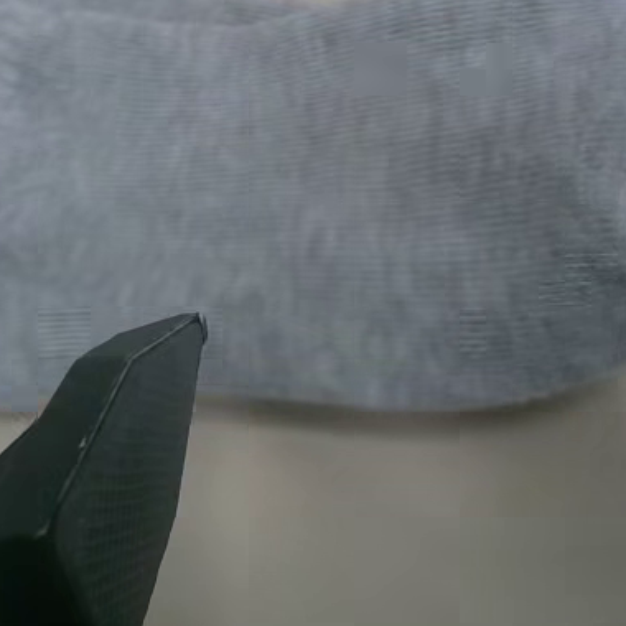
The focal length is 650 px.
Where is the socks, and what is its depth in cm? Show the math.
Position in the image: (323, 198)
Opposite edges: (302, 5), (302, 401)
Apparent span = 401 - 5 = 396 px
True span ~ 6.9 cm
Depth = focal length * true span / apparent span = 650 * 6.9 / 396 = 11.3 cm
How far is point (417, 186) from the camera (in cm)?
10.2
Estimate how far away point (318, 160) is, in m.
0.109
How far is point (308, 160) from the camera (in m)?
0.109
